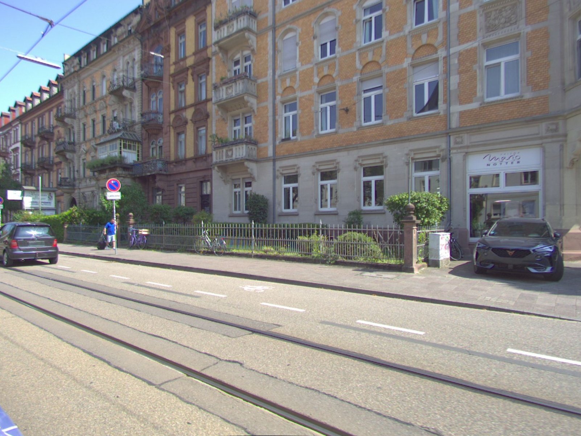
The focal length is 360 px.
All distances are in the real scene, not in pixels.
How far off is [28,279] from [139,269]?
3349 mm

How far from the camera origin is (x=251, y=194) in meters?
20.6

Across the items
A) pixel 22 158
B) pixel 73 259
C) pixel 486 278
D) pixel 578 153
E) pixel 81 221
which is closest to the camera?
pixel 486 278

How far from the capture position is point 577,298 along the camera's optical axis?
720 cm

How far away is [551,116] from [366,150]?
22.8ft

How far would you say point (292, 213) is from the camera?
796 inches

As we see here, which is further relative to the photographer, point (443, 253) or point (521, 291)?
point (443, 253)

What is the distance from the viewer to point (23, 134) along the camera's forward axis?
48.4 meters

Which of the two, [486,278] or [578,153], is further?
[578,153]

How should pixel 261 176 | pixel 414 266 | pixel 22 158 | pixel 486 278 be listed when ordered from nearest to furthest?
pixel 486 278 → pixel 414 266 → pixel 261 176 → pixel 22 158

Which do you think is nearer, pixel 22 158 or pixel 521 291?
pixel 521 291

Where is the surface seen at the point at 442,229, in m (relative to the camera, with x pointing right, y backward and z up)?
(5.14, -12.72, -0.40)

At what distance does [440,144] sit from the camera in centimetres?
1562

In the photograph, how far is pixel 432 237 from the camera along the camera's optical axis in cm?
1136

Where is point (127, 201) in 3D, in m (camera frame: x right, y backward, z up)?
(-10.13, -21.94, 1.03)

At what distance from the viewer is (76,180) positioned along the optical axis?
37.2 metres

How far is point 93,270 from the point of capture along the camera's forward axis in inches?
428

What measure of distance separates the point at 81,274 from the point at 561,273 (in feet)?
40.5

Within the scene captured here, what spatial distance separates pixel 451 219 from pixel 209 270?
10.0 metres

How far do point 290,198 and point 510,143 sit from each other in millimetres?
10603

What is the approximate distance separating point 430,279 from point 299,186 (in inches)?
578

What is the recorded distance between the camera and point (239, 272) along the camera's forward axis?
1059 centimetres

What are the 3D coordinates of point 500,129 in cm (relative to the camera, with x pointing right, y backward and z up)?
(798, -1432, 326)
